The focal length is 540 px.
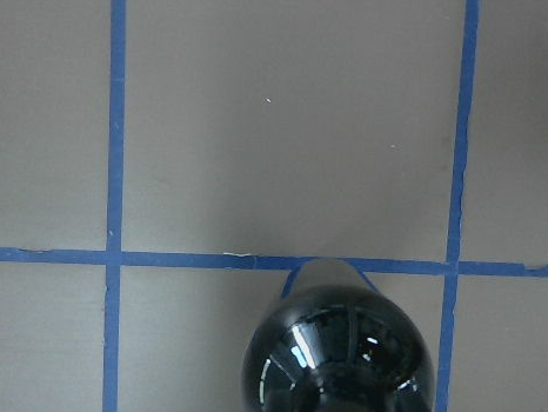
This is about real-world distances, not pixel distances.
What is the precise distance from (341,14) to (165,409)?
11.88 inches

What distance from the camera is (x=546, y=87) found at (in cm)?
37.6

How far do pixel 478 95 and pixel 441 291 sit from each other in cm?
14.0

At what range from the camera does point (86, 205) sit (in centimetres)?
37.9

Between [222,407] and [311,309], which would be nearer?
[311,309]

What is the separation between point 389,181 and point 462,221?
0.060 metres

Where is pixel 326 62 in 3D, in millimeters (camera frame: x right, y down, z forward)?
(36, -98, 374)

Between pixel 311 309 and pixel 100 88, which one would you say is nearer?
pixel 311 309

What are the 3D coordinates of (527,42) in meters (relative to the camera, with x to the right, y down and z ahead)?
(0.177, -0.114, 0.374)

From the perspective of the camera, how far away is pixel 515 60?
14.76 inches

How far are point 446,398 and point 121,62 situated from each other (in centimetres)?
32.9

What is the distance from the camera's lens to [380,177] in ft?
1.244

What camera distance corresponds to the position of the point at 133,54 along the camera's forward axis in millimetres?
373

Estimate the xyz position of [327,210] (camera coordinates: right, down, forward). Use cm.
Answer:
(3.8, 0.3, 38.0)

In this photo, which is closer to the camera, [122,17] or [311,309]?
[311,309]

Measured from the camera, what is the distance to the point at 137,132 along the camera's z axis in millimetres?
376

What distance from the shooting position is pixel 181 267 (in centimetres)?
38.2

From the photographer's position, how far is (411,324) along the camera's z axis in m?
0.206

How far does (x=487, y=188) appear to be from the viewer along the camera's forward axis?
0.380 m

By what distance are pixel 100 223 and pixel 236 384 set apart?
0.148 metres

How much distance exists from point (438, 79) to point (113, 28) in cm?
22.2
